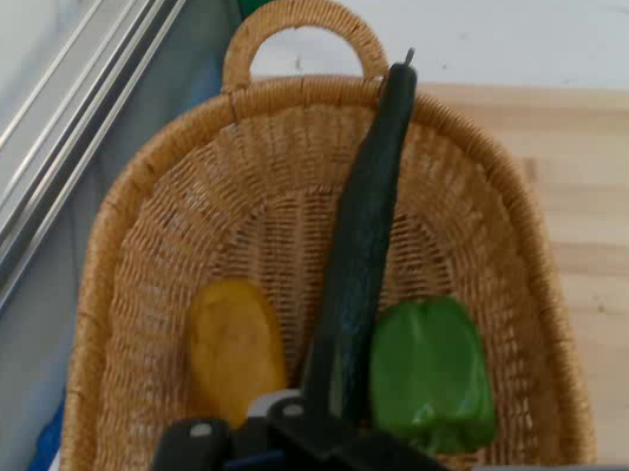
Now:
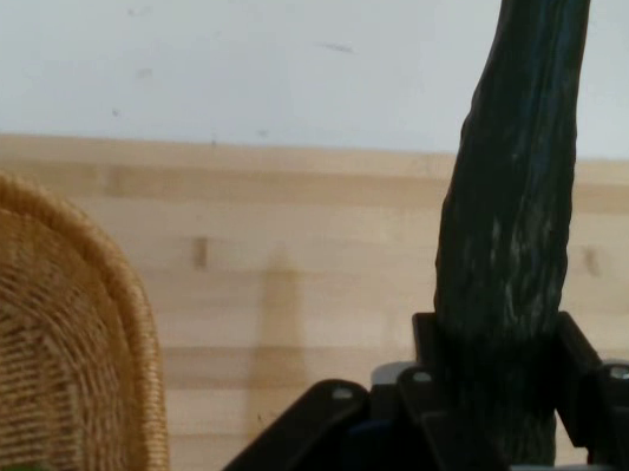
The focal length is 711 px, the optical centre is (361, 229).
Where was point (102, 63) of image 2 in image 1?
[430, 27]
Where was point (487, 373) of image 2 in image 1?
out of view
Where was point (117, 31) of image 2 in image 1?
[439, 1]
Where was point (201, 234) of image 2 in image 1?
[529, 155]
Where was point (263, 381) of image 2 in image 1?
[594, 271]
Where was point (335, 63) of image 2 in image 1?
[628, 19]
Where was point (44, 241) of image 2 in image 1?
[430, 146]
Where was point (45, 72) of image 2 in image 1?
[388, 35]
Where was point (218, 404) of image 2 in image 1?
hidden
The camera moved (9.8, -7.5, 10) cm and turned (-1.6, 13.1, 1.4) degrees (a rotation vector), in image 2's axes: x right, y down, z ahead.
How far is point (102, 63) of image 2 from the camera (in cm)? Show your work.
Same point in image 1: (430, 27)
Lens distortion: small
Corrected for the turn = (430, 27) rotated by (1.6, -13.1, -1.4) degrees = (261, 5)
Shift in x = 261 − 102 = 159 px
Pixels from centre = 261 − 361 = -100 px
Depth = (focal length × move right − pixels from centre × move ahead) / shift = (711 × 9.8 − (-100) × 10) / 159 = (6967.8 − (-1000)) / 159 = 7967.8 / 159 = 50.1 cm
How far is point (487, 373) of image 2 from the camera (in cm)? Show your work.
Same point in image 1: out of view, so can't triangulate
Estimated depth ≈ 16.1 cm
